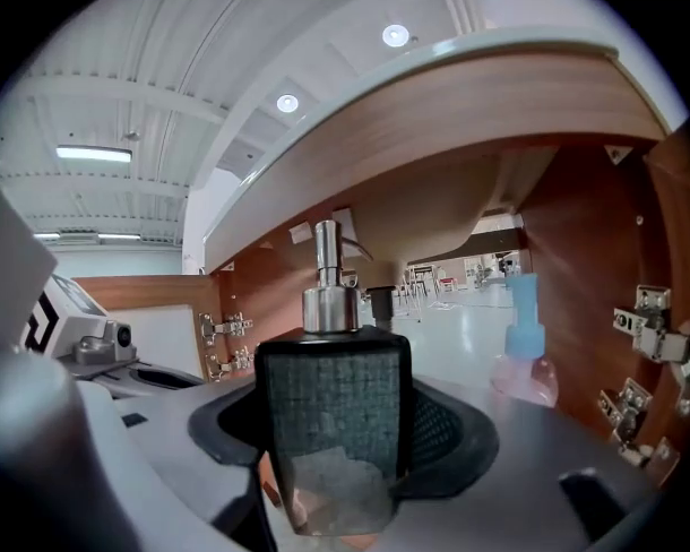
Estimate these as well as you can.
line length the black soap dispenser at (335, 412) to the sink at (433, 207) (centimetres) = 18.7
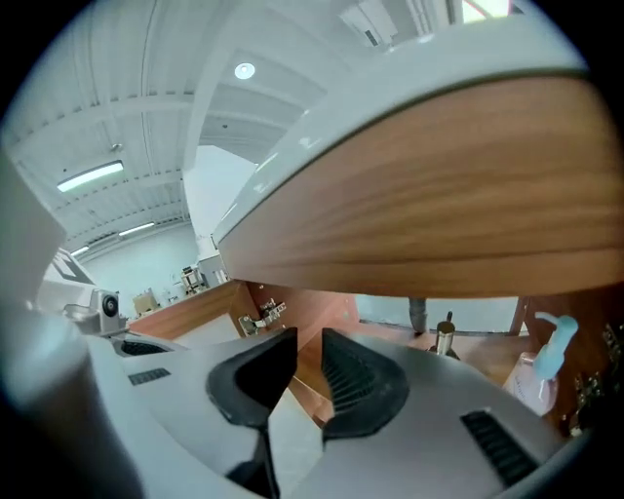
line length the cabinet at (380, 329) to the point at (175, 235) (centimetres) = 623.0
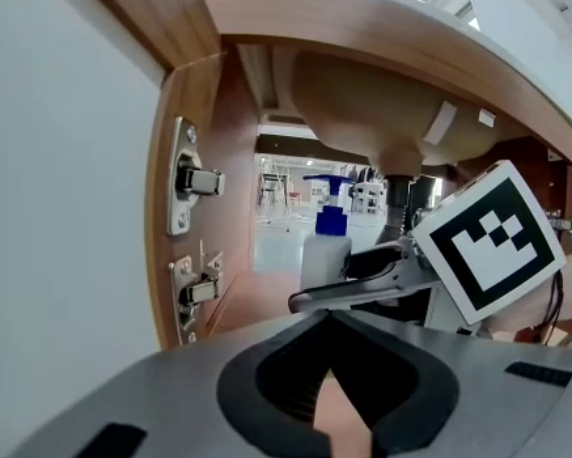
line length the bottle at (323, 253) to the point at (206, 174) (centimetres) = 10.2
